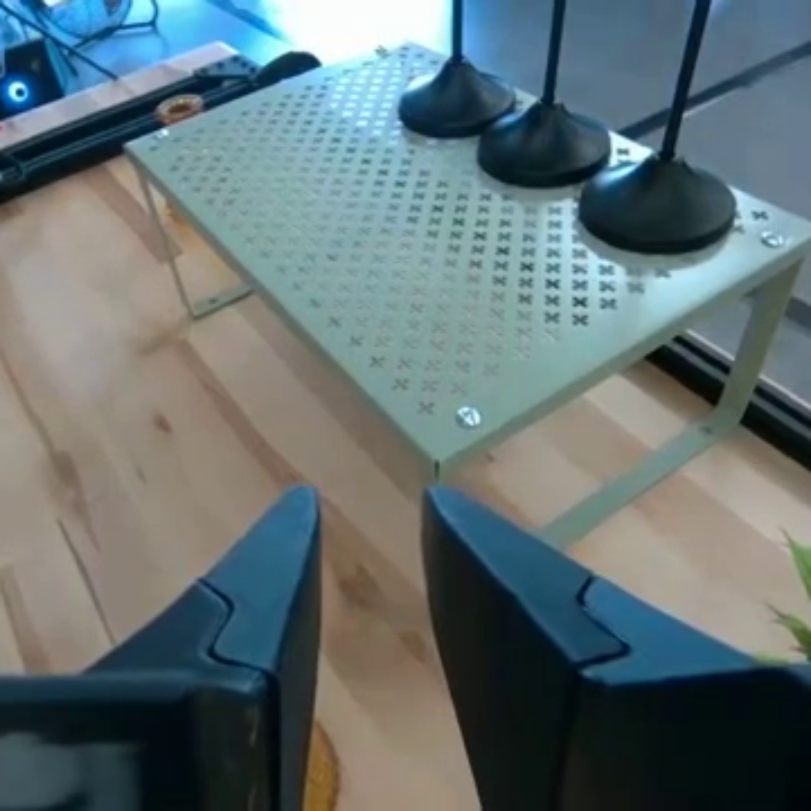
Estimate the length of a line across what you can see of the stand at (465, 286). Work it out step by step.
Real size ~ 39.4 cm
Endpoints: (134, 139), (743, 410)
Size in pixels = sqrt((743 - 134)**2 + (410 - 139)**2) = 667 px
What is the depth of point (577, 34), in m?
2.697
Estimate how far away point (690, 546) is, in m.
0.373
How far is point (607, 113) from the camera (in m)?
2.299
